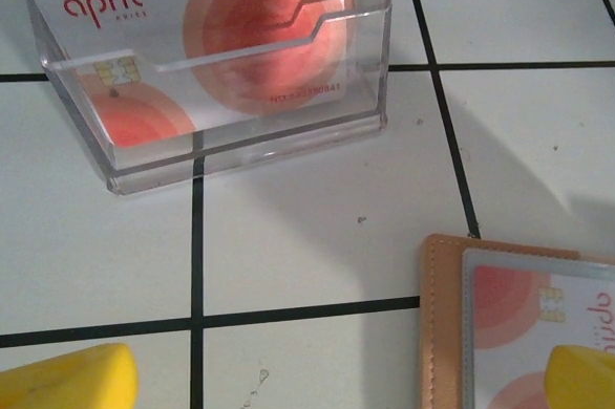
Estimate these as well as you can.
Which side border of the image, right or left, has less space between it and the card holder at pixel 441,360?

right

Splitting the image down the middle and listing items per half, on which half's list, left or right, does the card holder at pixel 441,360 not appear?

left

